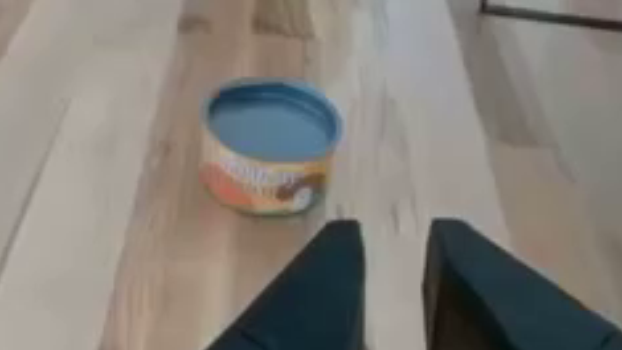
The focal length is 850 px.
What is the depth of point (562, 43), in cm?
57.1
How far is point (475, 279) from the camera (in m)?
0.086
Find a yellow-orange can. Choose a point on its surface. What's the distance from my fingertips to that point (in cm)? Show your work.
Where the fingertips would meet: at (396, 257), depth ≈ 10.9 cm
Yellow-orange can: at (271, 120), depth ≈ 39.5 cm
Ahead = object depth - fingertip depth = 39.5 - 10.9 = 28.6 cm
Right of the fingertips ≈ -3.0 cm
Down from the fingertips ≈ -1.5 cm
Total distance = √(ahead² + right² + down²) = √(28.6² + (-3.0)² + (-1.5)²) = 28.8 cm
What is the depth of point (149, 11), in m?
0.523
